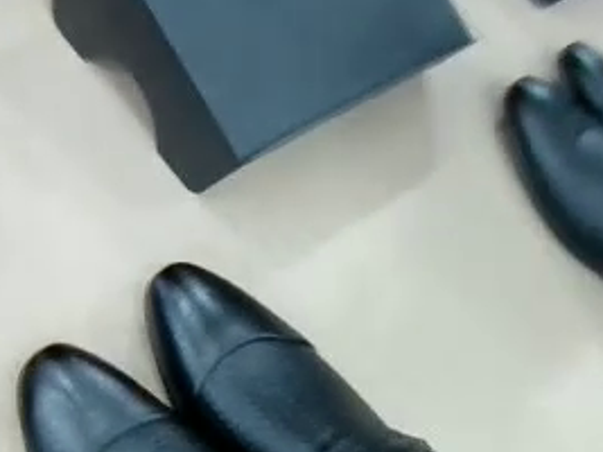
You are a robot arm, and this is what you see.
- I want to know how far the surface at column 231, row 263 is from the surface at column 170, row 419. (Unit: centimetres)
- 12 centimetres
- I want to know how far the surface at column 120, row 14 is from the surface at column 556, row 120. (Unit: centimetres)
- 32 centimetres
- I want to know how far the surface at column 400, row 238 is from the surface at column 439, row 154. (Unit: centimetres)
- 8 centimetres
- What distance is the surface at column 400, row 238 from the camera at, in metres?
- 0.53 metres
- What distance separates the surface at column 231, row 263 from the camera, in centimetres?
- 48 centimetres
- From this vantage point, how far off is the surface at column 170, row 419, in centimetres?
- 39 centimetres
